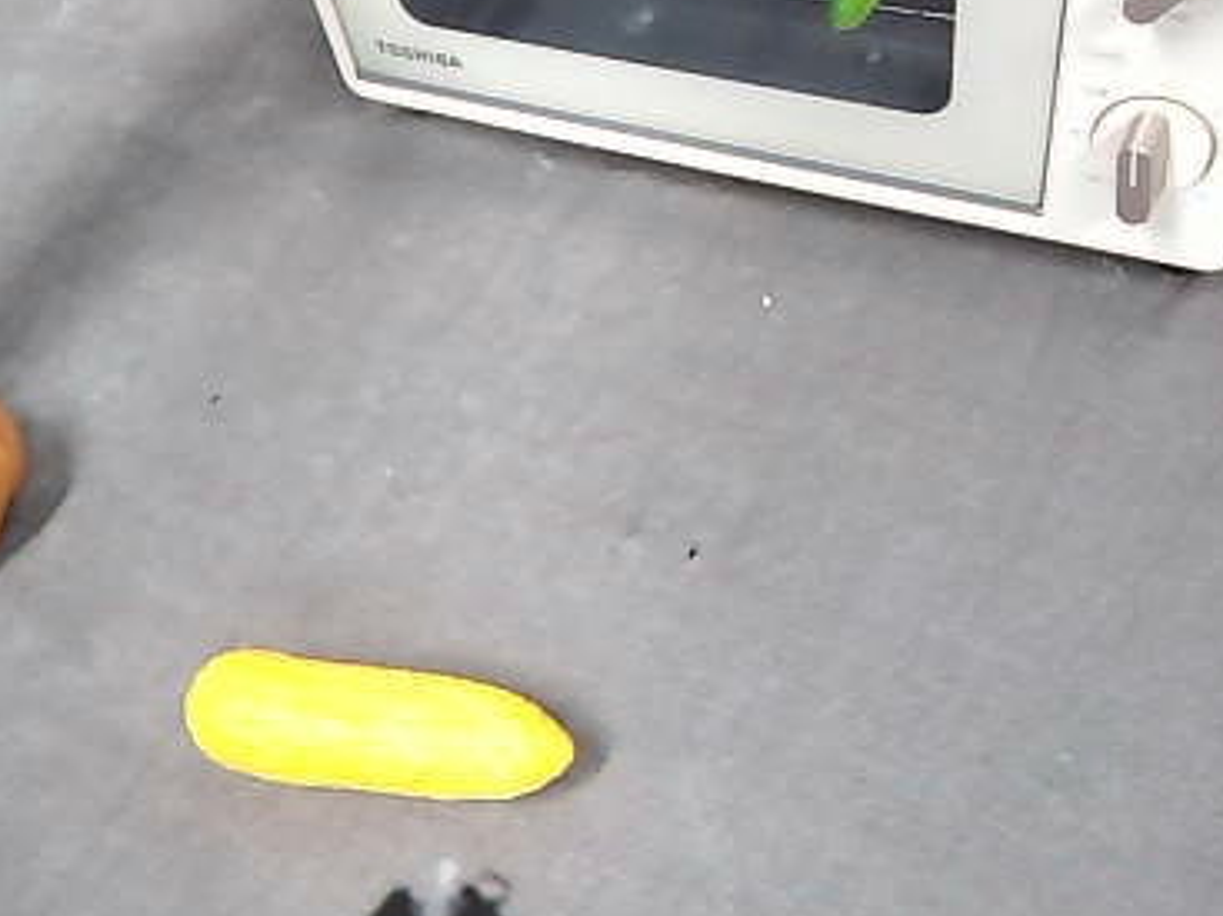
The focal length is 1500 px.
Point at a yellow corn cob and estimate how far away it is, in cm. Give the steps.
Position in the image: (374, 727)
Edge pixels: (183, 704), (573, 757)
Span in pixels = sqrt((573 - 183)^2 + (757 - 704)^2) = 394 px
Actual span: about 13.4 cm
Depth = focal length * actual span / span in pixels = 1500 * 13.4 / 394 = 51.0 cm
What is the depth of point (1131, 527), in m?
0.500
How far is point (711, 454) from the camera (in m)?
0.553
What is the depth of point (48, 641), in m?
0.585
